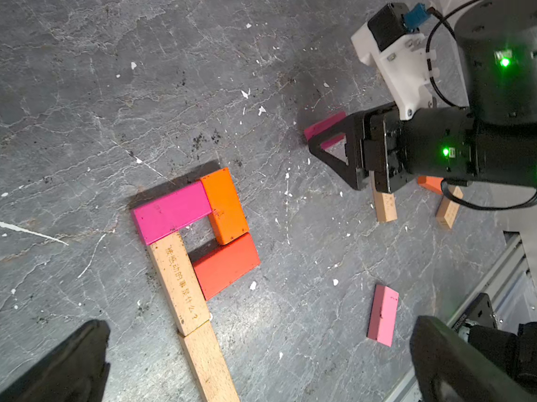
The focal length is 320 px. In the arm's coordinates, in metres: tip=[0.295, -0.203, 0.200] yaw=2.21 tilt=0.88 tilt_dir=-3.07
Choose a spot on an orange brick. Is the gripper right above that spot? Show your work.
Orange brick: pixel (227, 217)
Going straight down, the gripper lands at: (132, 283)
Offset right in the picture ≈ 0.073 m
Offset up in the picture ≈ 0.051 m
Picture right, in the arm's axes = (cos(yaw), sin(yaw)) = (cos(2.21), sin(2.21)) = (-0.597, 0.803)
Picture up, in the arm's axes = (-sin(yaw), cos(yaw)) = (-0.803, -0.597)
Move = offset right * picture right + offset up * picture up = 0.073 * (-0.597, 0.803) + 0.051 * (-0.803, -0.597) = (-0.085, 0.028) m
Goal = tip + move = (0.295, -0.203) + (-0.085, 0.028) = (0.210, -0.175) m
Distance to move = sqrt((-0.085)^2 + 0.028^2) = 0.089 m
Lined up (within 0.02 m)? 0.089 >= 0.02, so no
